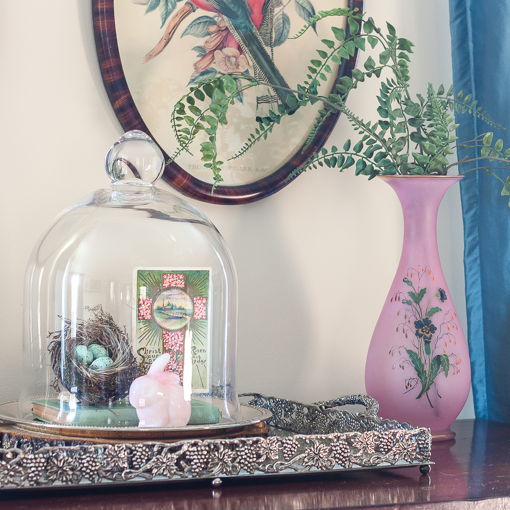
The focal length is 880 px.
I need the length of the pink glass vase at <419, 322>. I need it in meters. Round it. Maybe 0.33 meters.
I need the length of the green book at <111, 413>. I need it in meters. Round it. Maybe 0.19 meters.
I need the length of the glass dome at <131, 308>. I need it in meters. Round it. Maybe 0.32 meters.
